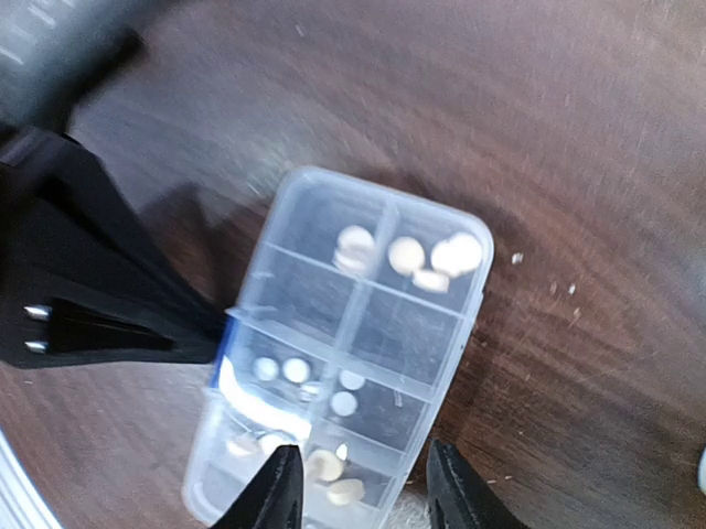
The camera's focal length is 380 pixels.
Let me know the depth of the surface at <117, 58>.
0.171 meters

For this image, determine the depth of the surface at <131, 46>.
0.170 meters

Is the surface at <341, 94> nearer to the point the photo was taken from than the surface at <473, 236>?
No

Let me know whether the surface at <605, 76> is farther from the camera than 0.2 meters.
No

